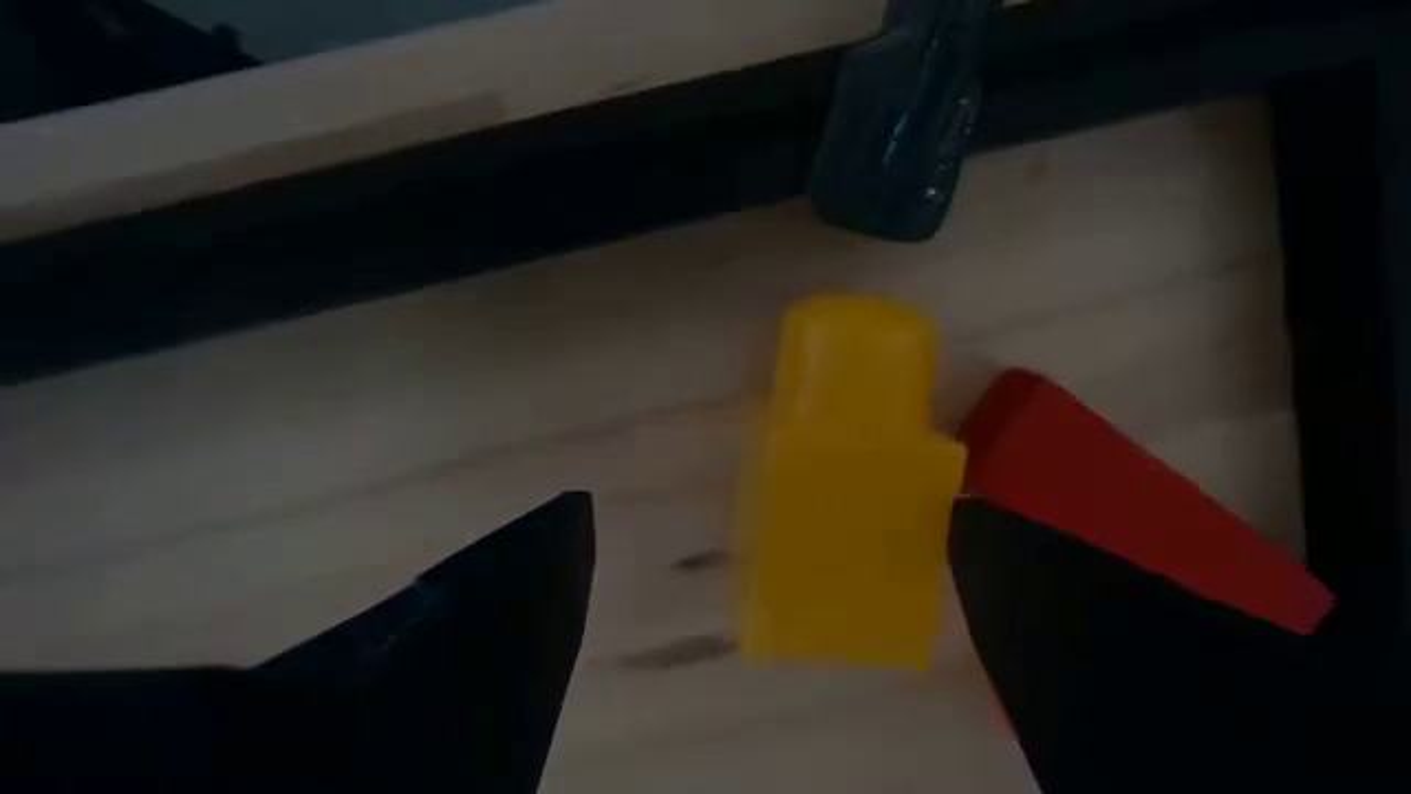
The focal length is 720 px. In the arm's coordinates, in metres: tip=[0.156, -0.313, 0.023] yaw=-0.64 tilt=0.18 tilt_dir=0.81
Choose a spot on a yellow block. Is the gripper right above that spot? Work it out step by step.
Yellow block: at (847, 490)
Going straight down, the gripper lands at: (781, 523)
Gap right in the image ≈ 0.010 m
Gap up in the image ≈ 0.005 m
Image right, in the arm's axes = (cos(yaw), sin(yaw)) = (cos(-0.64), sin(-0.64)) = (0.802, -0.597)
Image up, in the arm's axes = (-sin(yaw), cos(yaw)) = (0.597, 0.802)
Move = gap right × image right + gap up × image up = 0.010 × (0.802, -0.597) + 0.005 × (0.597, 0.802) = (0.011, -0.002) m
Target = tip + move = (0.156, -0.313) + (0.011, -0.002) = (0.167, -0.315) m
Distance to move = √(0.011² + (-0.002)²) = 0.011 m
Lined up (within 0.02 m)? 0.011 < 0.02, so yes
